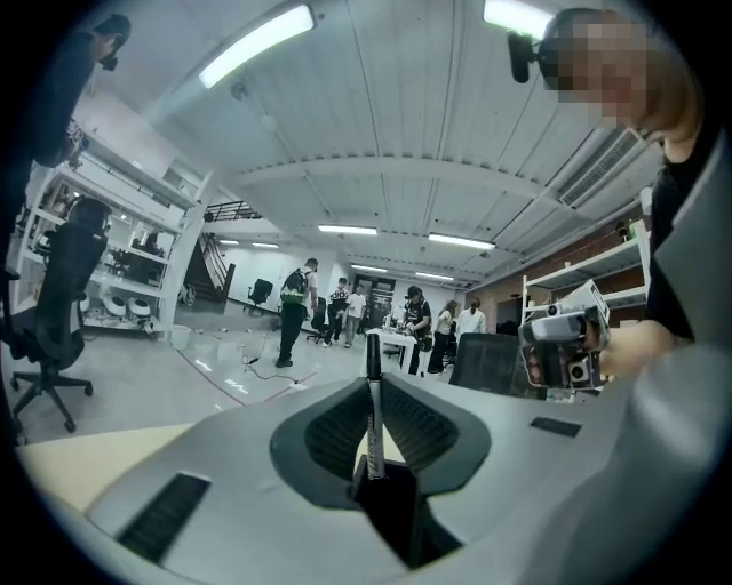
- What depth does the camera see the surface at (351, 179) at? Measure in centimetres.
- 236.8 centimetres.
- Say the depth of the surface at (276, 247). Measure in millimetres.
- 4578 millimetres.
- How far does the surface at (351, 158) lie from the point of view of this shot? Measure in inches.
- 75.7 inches.
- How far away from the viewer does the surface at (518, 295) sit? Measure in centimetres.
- 277.2 centimetres.
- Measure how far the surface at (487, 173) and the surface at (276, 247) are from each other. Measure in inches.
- 200.4 inches.
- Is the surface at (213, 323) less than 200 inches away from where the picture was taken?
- Yes.
